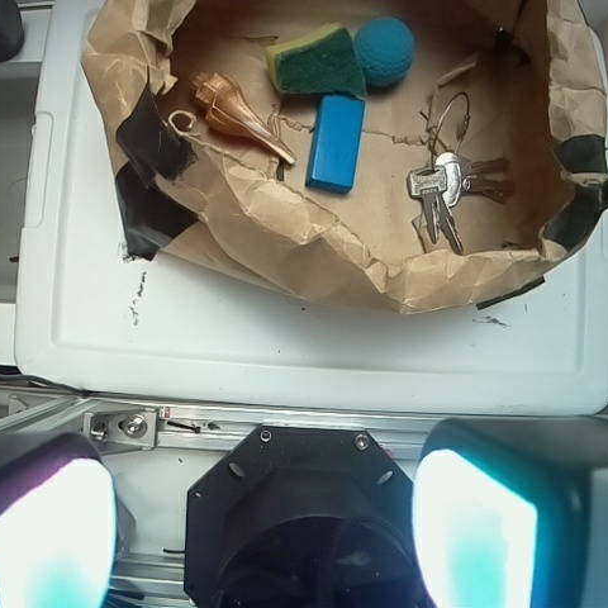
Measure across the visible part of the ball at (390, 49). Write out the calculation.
Real size ≈ 3.8 cm
Edge pixels: (357, 58), (414, 44)
Size in the image = √((414 - 357)² + (58 - 44)²) = 59 px
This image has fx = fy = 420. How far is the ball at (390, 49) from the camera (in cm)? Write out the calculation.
Depth = focal length · real size / size in the image = 420 · 3.8 / 59 = 27.1 cm
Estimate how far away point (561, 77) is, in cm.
18.3
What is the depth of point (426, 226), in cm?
27.7
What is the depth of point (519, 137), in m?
0.271
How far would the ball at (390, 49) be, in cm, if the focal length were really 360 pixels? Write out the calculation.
Depth = focal length · real size / size in the image = 360 · 3.8 / 59 = 23.2 cm
